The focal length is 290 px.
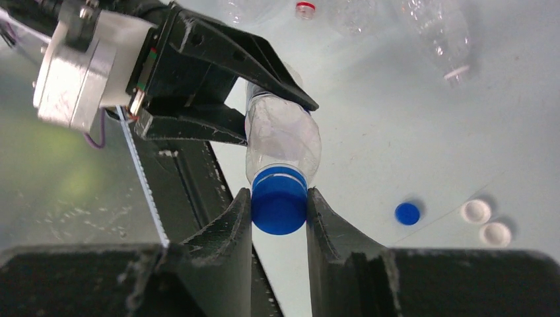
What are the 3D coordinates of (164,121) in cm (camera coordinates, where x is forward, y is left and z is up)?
(19.8, 8.3, 2.6)

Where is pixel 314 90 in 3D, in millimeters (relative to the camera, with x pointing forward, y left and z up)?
(443, -49, 106)

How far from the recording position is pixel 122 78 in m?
0.18

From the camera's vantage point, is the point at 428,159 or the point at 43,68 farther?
the point at 428,159

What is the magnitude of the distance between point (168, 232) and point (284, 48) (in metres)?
0.35

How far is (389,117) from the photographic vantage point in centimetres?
41.4

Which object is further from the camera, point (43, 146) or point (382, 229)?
point (43, 146)

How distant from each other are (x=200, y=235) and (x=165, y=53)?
0.450ft

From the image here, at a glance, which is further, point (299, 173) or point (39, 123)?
point (39, 123)

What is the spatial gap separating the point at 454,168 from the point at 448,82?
12.4cm

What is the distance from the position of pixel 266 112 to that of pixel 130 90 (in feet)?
0.31

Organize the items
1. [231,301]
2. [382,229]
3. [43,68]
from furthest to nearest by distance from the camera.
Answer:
[382,229], [43,68], [231,301]

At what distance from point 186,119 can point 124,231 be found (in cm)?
35.0

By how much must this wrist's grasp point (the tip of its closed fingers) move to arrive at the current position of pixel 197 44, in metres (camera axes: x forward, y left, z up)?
(0.026, 0.052, 0.089)

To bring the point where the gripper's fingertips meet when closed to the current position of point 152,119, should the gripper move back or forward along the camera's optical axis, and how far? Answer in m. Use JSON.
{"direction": "forward", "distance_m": 0.041}

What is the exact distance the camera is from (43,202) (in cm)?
50.4

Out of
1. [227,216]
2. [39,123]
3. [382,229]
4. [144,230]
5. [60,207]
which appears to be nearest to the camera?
[227,216]

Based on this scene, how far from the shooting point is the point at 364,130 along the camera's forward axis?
0.42m

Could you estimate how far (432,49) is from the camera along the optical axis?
40.1cm

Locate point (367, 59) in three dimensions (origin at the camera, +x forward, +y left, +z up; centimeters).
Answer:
(43.4, -13.0, 15.3)

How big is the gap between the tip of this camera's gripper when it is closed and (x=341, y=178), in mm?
278

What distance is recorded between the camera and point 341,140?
422 mm

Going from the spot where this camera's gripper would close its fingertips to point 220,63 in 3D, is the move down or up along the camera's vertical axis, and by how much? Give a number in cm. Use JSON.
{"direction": "up", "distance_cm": 8.3}

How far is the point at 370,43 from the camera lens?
17.20 inches

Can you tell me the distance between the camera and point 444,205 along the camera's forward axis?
1.250 feet

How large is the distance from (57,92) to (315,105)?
174 mm

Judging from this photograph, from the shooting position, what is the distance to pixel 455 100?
1.312ft
